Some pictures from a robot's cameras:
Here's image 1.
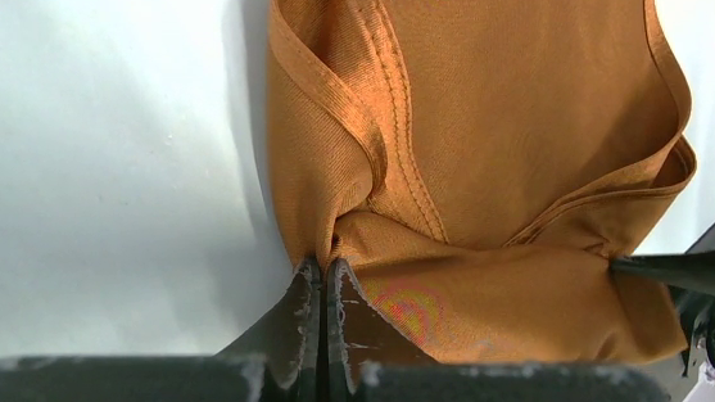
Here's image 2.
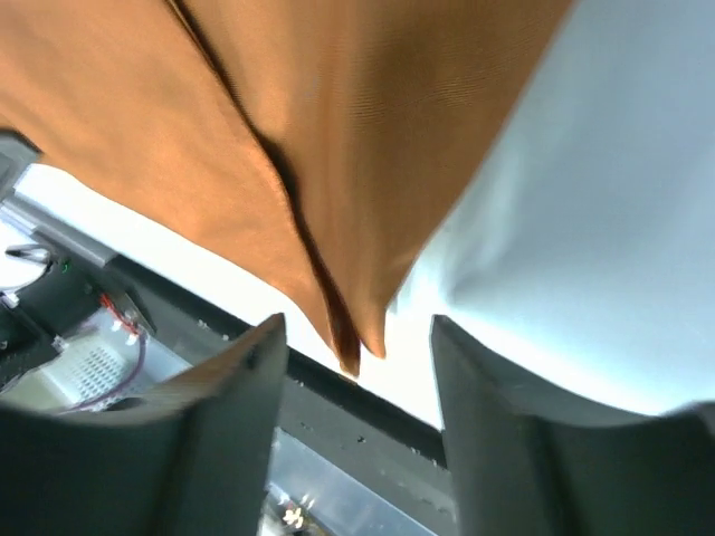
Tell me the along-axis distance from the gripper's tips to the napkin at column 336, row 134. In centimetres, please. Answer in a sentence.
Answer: Along the gripper's pointing direction, the napkin at column 336, row 134 lies ahead of the fingertips by 2.1 cm.
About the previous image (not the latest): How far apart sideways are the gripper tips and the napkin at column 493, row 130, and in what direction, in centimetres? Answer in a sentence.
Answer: The side-to-side move that centers the gripper on the napkin at column 493, row 130 is 7.0 cm to the right.
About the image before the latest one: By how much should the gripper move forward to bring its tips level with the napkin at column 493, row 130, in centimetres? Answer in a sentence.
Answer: Looking down the gripper's axis, the fingertips are behind the napkin at column 493, row 130 by 7.2 cm.
